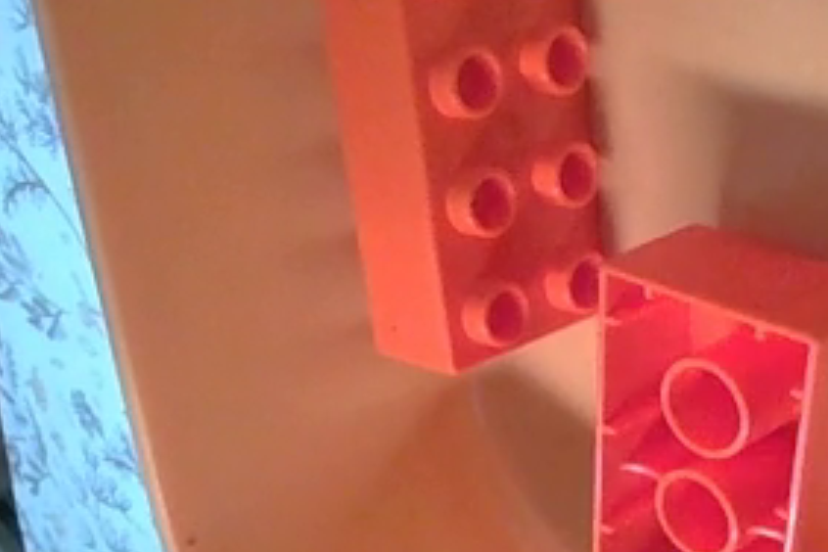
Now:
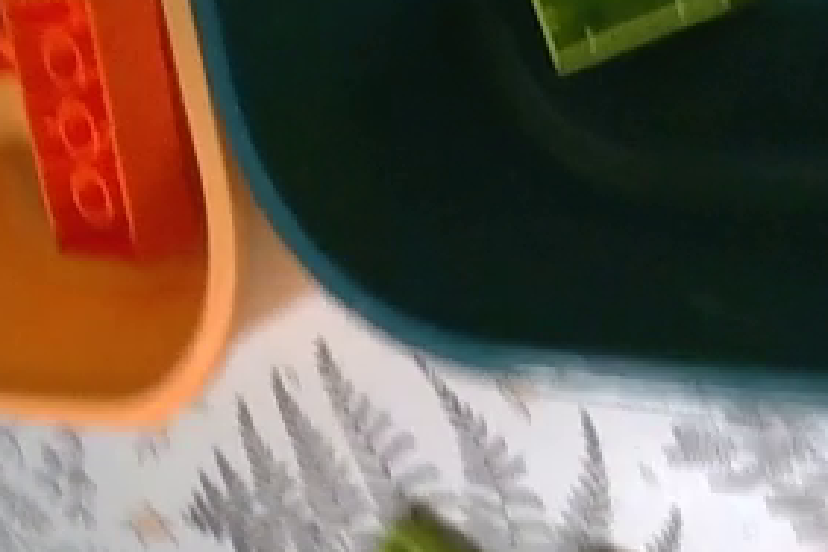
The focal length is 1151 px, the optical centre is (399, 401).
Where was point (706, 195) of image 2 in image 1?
out of view
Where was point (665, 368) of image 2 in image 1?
out of view
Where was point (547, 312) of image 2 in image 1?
out of view
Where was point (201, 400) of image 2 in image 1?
out of view
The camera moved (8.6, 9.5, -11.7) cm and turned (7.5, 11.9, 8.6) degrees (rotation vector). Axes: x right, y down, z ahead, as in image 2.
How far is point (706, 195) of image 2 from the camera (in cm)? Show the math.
In image 1: out of view, so can't triangulate
Depth ≈ 20.2 cm
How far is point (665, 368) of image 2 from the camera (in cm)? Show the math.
In image 1: out of view, so can't triangulate
Depth ≈ 15.3 cm
